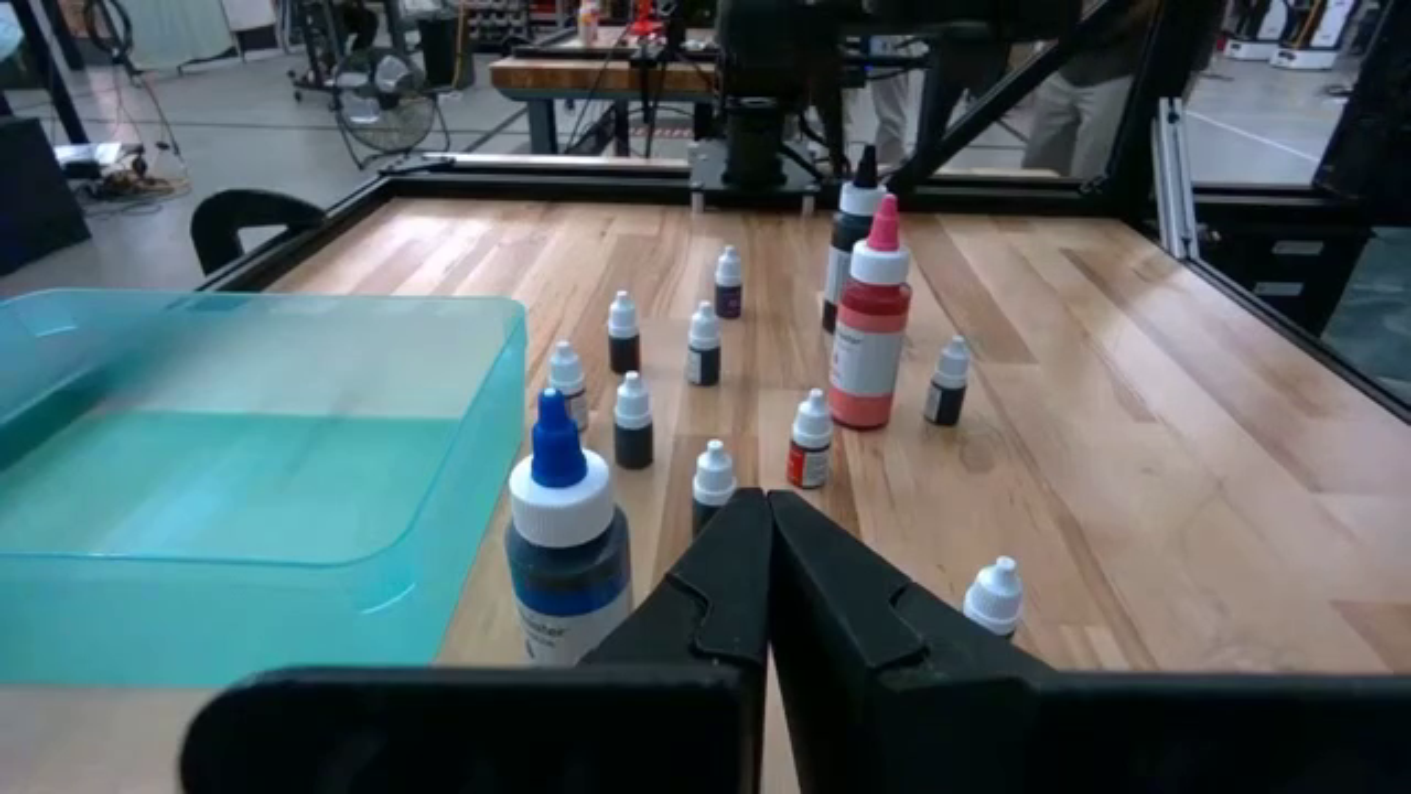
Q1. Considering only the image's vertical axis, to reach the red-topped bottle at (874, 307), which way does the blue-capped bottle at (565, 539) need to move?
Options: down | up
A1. up

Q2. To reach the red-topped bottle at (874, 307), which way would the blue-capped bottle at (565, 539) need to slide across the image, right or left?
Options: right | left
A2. right

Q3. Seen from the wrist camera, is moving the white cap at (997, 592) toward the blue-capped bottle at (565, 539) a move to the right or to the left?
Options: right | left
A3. left

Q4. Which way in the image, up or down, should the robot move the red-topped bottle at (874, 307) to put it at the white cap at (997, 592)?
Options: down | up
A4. down

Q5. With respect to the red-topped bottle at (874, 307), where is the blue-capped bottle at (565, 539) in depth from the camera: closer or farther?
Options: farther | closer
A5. closer

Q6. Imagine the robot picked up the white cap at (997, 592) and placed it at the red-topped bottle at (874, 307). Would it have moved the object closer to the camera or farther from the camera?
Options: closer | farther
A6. farther

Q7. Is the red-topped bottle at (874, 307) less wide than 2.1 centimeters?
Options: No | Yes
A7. No

